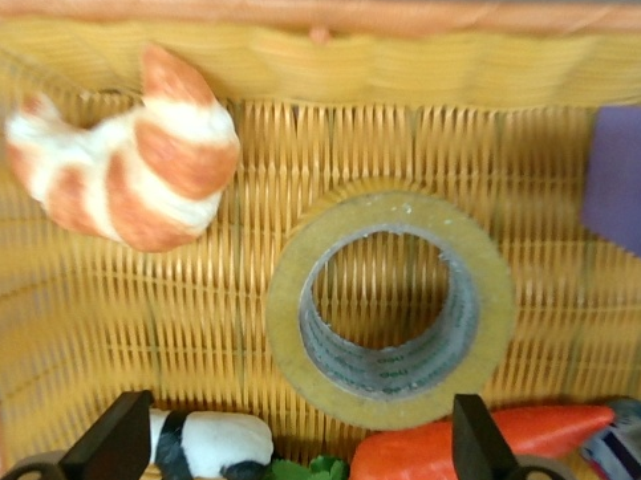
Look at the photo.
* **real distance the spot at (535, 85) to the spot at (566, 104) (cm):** 3
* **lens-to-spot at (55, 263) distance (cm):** 27
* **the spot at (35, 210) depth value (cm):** 25
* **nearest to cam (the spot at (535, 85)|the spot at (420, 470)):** spot at (535, 85)
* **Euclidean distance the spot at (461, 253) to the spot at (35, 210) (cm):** 20
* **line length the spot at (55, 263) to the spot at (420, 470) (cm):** 22
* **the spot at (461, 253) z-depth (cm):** 22
